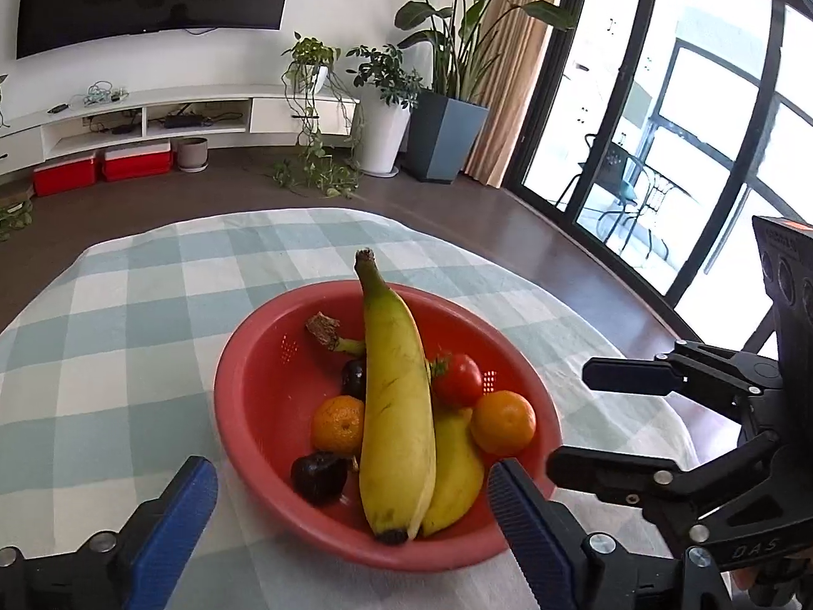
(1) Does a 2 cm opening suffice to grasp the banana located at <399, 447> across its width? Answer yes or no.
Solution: no
